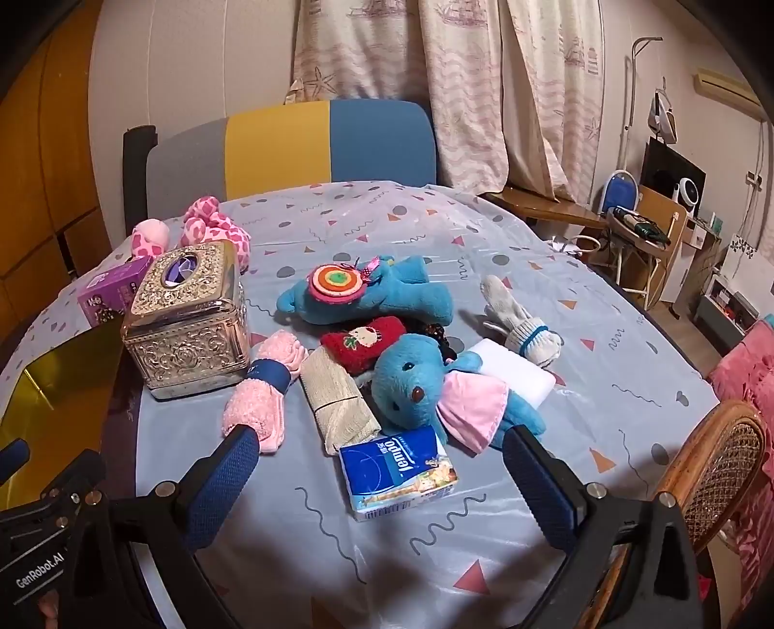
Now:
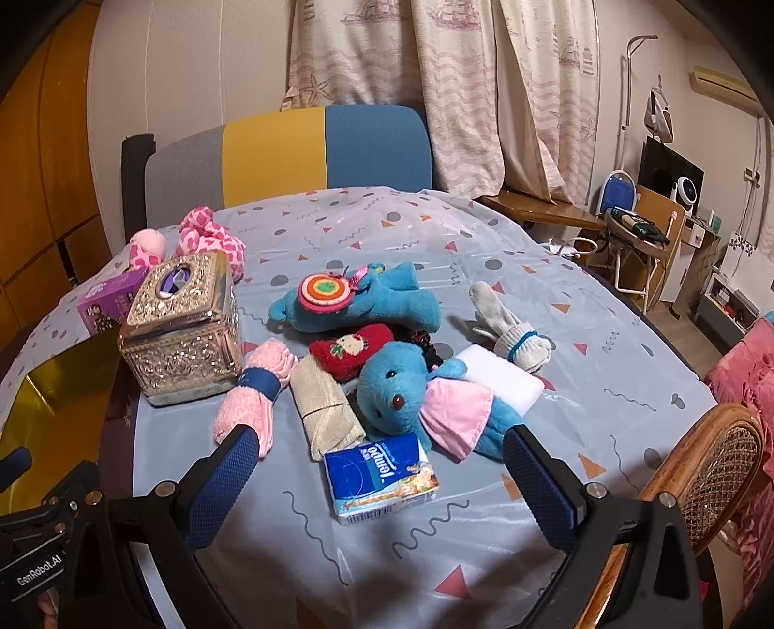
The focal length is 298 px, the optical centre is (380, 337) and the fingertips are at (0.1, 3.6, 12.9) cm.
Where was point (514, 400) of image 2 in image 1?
[528, 394]
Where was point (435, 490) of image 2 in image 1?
[453, 484]
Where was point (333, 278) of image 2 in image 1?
[344, 269]
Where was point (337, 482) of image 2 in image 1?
[354, 477]
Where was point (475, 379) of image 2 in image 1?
[490, 372]
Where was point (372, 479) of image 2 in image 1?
[390, 474]
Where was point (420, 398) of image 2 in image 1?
[439, 391]
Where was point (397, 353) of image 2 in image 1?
[414, 345]
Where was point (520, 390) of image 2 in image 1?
[533, 384]
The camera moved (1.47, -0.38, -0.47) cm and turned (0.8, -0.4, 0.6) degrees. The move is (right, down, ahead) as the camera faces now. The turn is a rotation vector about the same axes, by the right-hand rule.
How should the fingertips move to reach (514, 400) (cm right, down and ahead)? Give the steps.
Same point in image 1: (528, 394)
Lens distortion: too large to triangulate
Depth ≈ 25.0 cm
Right of the camera ≈ 12.3 cm
Down from the camera ≈ 5.8 cm
Offset = (right, down, depth) − fingertips = (12.3, 5.8, 25.0) − (0.1, 3.6, 12.9) = (12.2, 2.2, 12.1) cm
Between the fingers? no
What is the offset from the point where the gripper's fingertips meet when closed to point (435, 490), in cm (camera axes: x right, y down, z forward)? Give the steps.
Same point in image 1: (453, 484)
Lens distortion: too large to triangulate
Depth ≈ 18.7 cm
Right of the camera ≈ 3.8 cm
Down from the camera ≈ 10.8 cm
Offset = (right, down, depth) − fingertips = (3.8, 10.8, 18.7) − (0.1, 3.6, 12.9) = (3.7, 7.2, 5.8) cm
Between the fingers? no
